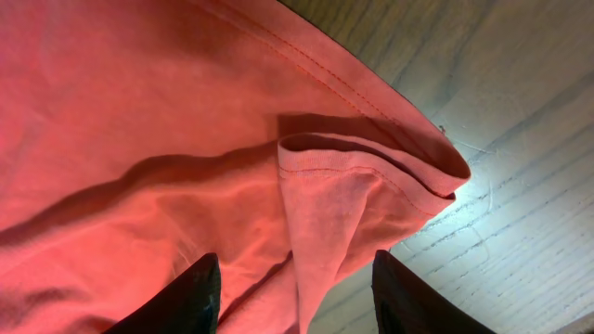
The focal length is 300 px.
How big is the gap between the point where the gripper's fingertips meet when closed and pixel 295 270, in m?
0.099

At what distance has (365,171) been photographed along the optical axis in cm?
15.6

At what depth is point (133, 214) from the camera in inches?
7.14

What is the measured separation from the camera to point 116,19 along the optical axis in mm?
138

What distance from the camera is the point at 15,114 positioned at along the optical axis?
0.531 ft

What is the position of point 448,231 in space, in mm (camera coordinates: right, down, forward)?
(93, 39, 180)

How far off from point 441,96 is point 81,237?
0.758 ft

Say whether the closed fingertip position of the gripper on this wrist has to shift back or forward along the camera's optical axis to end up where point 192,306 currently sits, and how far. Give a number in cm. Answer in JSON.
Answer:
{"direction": "back", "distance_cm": 2.0}

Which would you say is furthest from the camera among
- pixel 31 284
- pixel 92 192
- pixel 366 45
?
pixel 31 284

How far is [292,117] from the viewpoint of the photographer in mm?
154

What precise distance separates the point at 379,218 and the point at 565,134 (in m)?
0.101

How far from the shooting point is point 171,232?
0.189 metres

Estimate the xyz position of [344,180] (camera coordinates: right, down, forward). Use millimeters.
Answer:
(27, 8, 159)

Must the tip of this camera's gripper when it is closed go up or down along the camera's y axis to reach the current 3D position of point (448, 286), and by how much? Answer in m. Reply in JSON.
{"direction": "down", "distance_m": 0.045}

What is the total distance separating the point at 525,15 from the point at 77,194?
250mm

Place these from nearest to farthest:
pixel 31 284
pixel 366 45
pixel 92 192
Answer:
pixel 366 45 → pixel 92 192 → pixel 31 284

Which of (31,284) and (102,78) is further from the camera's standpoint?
(31,284)

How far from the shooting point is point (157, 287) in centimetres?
21.5

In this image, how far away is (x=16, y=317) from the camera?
23.4cm

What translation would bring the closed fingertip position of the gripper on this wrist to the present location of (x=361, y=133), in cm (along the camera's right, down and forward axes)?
(3.4, -5.1, 5.8)

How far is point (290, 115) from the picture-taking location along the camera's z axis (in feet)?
0.504

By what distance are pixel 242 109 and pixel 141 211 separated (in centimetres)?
9.0

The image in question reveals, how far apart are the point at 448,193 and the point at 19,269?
29.2cm

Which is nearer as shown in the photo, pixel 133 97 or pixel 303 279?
pixel 133 97

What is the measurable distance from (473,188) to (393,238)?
0.052m

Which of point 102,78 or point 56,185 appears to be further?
point 56,185

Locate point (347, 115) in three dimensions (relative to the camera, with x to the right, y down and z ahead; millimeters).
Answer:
(27, -25, 152)
